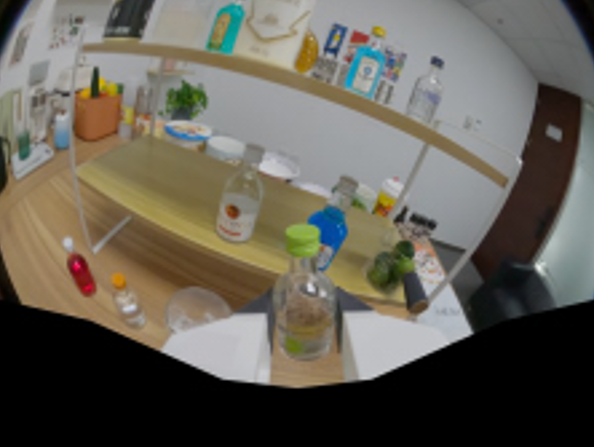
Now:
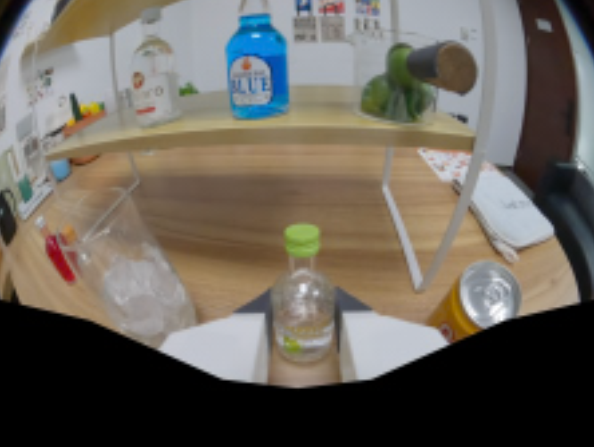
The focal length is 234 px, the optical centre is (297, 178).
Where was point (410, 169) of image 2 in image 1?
hidden
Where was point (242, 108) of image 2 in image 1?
hidden
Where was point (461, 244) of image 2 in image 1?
hidden
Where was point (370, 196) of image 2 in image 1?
hidden
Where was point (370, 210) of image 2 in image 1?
hidden
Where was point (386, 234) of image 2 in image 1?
hidden
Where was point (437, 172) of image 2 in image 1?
hidden
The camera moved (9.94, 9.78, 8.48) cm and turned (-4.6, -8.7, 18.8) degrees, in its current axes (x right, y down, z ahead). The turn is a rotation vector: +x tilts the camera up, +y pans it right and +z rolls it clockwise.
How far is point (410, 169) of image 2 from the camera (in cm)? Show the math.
In image 1: hidden, so can't triangulate
Depth by eye ≈ 41.5 cm
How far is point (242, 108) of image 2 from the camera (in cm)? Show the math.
In image 1: hidden, so can't triangulate
Depth by eye ≈ 13.6 cm
